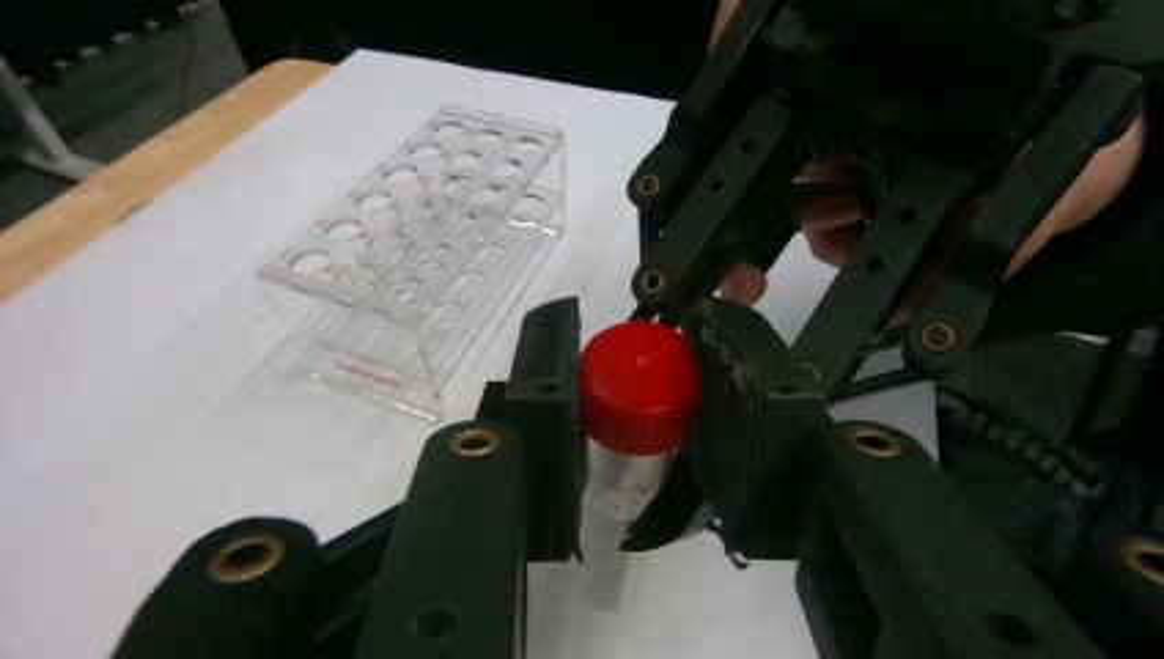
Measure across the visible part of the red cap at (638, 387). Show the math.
Physical span ≈ 2.2 cm
Opposite edges: (638, 322), (638, 454)
Span in the image = 454 − 322 = 132 px
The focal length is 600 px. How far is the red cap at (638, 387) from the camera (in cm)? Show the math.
Distance = focal length × physical span / span in the image = 600 × 2.2 / 132 = 10.0 cm
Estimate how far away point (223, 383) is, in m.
0.303
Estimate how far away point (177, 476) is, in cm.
26.8
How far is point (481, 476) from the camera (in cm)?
6.5
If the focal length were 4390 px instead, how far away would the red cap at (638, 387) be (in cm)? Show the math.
Distance = focal length × physical span / span in the image = 4390 × 2.2 / 132 = 73.2 cm
